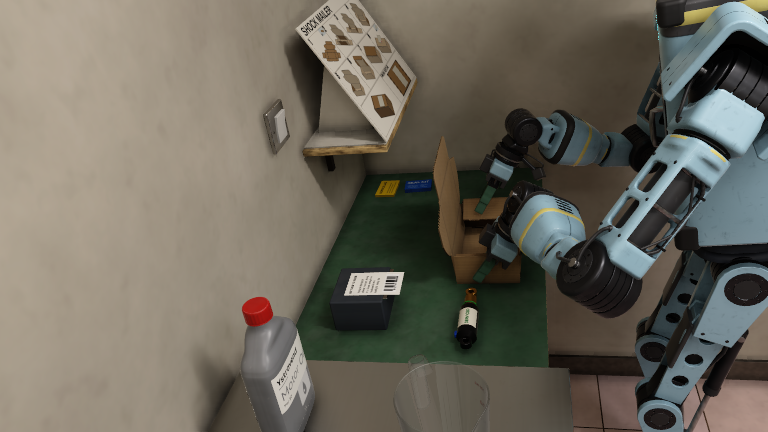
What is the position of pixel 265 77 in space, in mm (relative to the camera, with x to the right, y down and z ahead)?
(-232, -271, 1223)

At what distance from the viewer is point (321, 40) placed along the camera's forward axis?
1327 mm

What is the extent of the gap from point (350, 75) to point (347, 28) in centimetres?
17.7

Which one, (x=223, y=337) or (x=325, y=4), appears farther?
(x=325, y=4)

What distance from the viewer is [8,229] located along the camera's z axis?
623 millimetres

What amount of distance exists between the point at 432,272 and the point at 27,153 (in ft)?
3.043

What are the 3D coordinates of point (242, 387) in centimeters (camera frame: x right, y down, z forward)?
(-23.7, 28.7, 104.7)

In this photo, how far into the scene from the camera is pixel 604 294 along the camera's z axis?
2.983ft

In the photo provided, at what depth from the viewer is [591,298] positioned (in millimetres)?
918

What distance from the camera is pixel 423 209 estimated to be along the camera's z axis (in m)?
1.671

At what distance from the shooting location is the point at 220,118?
1.045m

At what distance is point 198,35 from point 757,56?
0.843m

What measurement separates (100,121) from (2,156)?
0.154 meters

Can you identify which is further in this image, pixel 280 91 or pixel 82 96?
pixel 280 91

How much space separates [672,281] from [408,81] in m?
0.815

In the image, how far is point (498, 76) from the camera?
1.673m

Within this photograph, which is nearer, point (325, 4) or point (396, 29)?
point (325, 4)

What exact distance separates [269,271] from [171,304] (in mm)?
334

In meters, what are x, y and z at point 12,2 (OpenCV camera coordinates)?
(-0.378, -0.217, 0.636)

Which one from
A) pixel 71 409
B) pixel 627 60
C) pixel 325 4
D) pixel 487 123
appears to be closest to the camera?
pixel 71 409

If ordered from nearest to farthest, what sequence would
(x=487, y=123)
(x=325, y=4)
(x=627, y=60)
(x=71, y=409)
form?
(x=71, y=409) → (x=325, y=4) → (x=627, y=60) → (x=487, y=123)

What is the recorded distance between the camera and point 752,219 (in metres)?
1.081

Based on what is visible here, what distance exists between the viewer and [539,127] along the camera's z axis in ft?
4.538
